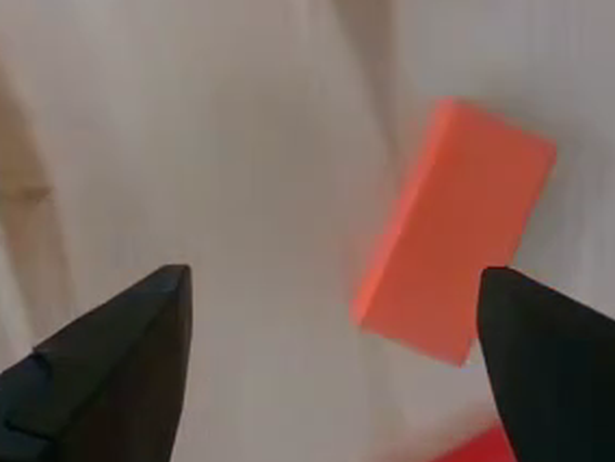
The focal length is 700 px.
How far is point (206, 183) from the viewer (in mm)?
178

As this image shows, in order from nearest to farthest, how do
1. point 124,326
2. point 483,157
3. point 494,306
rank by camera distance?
point 124,326
point 494,306
point 483,157

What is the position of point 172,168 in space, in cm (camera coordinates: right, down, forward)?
(-3.5, -1.6, 17.7)

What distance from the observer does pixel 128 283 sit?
0.180 m

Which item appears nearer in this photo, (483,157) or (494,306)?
(494,306)

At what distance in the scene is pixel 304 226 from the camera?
182mm

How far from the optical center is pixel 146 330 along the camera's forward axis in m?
0.080

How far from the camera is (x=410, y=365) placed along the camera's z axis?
0.190 metres

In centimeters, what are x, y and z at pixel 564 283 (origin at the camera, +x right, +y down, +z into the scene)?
(6.8, 1.3, 19.0)

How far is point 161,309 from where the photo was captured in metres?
0.087

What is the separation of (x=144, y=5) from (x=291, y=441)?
0.391 feet

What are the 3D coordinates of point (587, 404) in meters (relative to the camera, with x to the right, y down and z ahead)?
(0.031, 0.019, 0.081)

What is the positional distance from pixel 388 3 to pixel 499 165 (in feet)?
0.163

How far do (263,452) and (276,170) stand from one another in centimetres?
7.5

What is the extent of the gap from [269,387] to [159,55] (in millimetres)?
90

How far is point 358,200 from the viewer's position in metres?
0.182

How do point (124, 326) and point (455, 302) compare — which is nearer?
point (124, 326)

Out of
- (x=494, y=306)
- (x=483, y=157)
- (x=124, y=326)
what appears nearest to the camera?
(x=124, y=326)

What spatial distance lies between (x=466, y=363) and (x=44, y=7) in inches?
5.60

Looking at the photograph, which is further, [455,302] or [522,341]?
[455,302]

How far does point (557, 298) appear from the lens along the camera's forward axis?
0.096m

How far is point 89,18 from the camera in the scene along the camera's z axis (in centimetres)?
17.0

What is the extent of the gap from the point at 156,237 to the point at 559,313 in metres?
0.114
